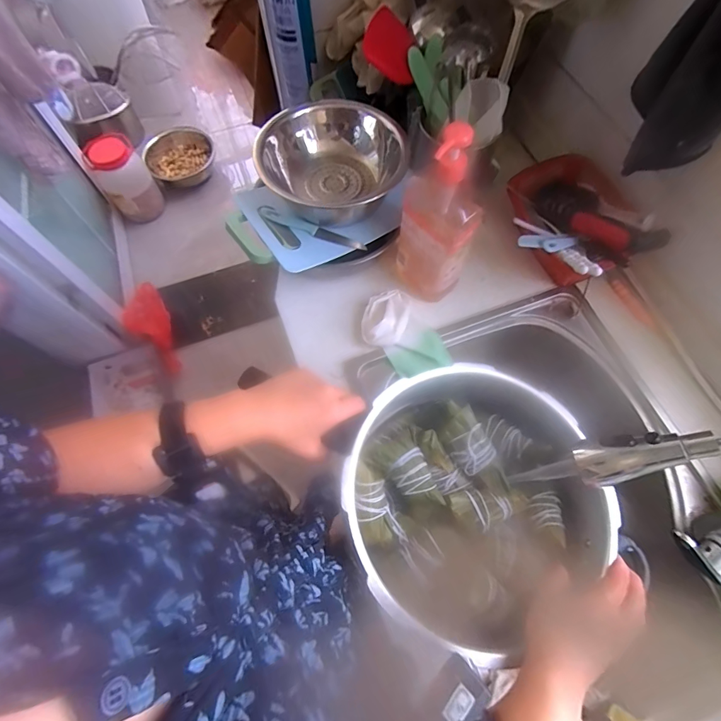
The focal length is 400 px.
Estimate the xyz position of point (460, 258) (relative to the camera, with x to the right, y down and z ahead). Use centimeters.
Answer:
(15.0, -15.4, 60.2)

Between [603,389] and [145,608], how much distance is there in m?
0.70

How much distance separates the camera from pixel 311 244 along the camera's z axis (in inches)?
24.48

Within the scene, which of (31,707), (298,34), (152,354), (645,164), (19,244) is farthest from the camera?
(152,354)

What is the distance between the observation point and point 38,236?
1.08 meters

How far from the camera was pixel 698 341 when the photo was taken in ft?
2.02

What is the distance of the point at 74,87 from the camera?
1.67m

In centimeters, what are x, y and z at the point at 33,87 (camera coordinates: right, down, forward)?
(-87.3, -72.8, 106.6)

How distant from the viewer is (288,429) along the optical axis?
15.22 inches

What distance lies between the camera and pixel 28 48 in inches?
40.78

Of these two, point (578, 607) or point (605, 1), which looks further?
point (605, 1)

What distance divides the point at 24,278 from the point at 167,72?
1.28m

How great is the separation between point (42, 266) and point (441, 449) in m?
1.19

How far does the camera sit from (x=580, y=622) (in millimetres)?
335

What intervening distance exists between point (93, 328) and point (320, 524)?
1282 mm

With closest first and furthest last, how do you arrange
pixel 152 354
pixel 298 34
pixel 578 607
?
pixel 578 607, pixel 298 34, pixel 152 354

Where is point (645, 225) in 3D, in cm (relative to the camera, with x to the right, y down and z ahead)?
(43.2, -20.5, 60.5)

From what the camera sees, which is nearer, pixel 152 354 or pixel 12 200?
pixel 12 200

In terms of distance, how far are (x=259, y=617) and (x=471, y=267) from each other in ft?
2.11

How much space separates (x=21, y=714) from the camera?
127mm

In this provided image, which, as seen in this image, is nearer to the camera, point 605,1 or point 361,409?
point 361,409

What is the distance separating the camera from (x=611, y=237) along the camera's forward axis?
624 mm

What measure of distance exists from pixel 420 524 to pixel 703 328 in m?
0.54
